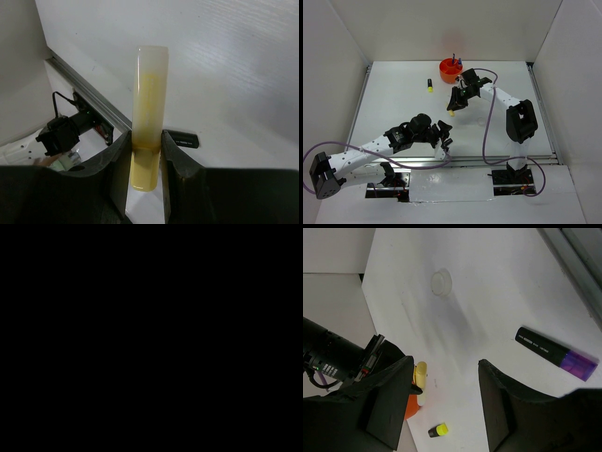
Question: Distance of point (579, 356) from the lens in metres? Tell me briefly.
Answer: It's about 0.220 m away.

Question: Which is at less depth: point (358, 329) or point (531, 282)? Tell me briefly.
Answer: It looks like point (531, 282) is nearer.

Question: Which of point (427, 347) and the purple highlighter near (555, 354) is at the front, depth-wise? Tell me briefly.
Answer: Closer: the purple highlighter near (555, 354)

